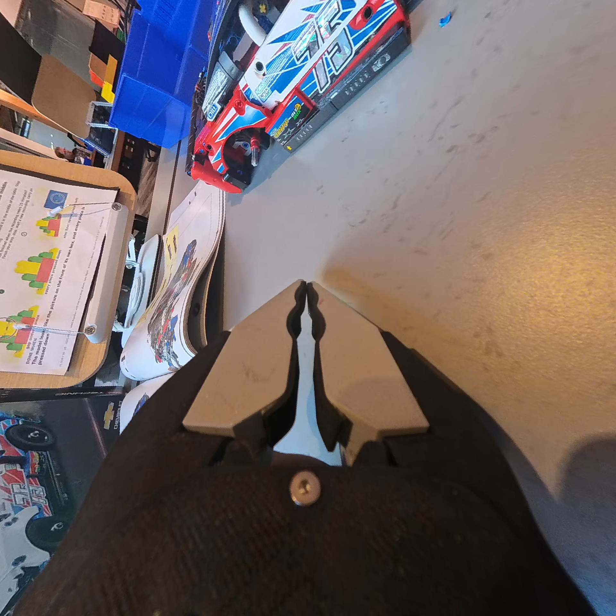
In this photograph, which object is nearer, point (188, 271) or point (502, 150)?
point (502, 150)

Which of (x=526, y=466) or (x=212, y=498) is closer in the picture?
(x=212, y=498)

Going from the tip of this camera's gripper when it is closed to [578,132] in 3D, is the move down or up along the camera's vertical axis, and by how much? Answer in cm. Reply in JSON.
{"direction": "up", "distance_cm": 4.1}

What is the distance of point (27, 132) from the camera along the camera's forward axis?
16.318ft

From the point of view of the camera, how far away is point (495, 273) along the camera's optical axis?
93 millimetres

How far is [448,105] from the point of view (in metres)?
0.116

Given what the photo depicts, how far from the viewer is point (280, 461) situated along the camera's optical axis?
15.1cm

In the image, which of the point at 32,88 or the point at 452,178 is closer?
the point at 452,178

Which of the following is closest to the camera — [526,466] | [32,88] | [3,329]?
[526,466]

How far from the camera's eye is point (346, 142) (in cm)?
16.0

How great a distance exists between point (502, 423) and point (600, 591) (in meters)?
0.040

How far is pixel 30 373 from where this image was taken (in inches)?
13.34

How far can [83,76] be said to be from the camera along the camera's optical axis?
4.806 metres

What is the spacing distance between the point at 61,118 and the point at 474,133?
2.091 meters

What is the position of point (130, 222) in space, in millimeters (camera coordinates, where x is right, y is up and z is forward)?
(-287, 138, 417)

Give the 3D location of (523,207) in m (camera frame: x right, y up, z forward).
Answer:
(0.075, 0.035, 0.090)

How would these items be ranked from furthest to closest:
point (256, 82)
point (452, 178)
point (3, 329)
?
point (3, 329), point (256, 82), point (452, 178)

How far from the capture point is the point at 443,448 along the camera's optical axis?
0.198 ft

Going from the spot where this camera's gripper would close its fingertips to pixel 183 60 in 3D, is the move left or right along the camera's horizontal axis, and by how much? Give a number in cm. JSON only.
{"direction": "left", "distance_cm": 15.4}

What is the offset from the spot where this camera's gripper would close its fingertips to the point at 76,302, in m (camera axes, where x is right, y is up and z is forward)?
(-0.325, -0.008, 0.212)

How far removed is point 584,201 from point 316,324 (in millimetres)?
96

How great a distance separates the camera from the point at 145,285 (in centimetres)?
48.4

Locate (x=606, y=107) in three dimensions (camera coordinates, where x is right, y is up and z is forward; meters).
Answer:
(0.091, 0.061, 0.079)

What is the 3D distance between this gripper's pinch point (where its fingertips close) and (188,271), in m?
0.196

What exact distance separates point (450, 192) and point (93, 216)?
48.8 centimetres

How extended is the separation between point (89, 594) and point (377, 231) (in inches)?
5.58

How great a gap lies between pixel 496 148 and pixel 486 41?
51 mm
